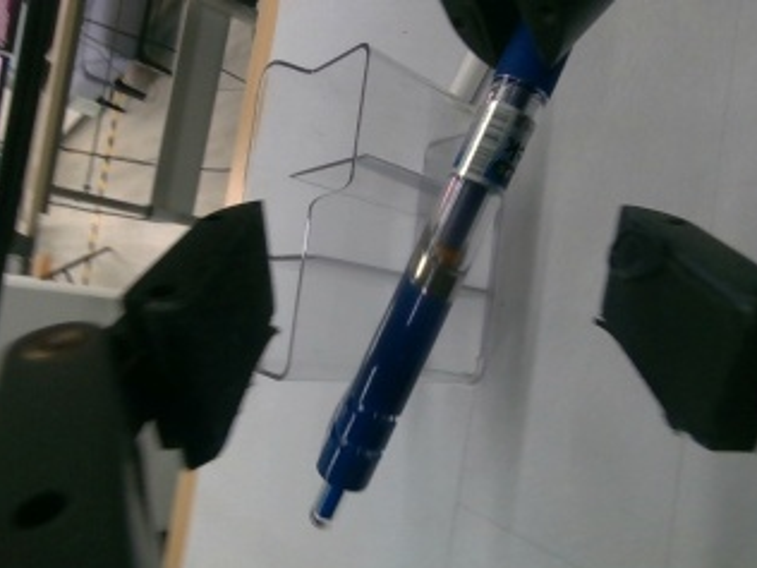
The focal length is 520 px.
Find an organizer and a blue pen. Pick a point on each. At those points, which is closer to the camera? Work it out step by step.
Organizer: pixel (360, 128), depth ≈ 19.1 cm
Blue pen: pixel (372, 406), depth ≈ 10.2 cm
Compare the depths: 10.2 < 19.1
Answer: blue pen
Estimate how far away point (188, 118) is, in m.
1.811
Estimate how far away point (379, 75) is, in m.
0.198
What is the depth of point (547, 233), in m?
0.225
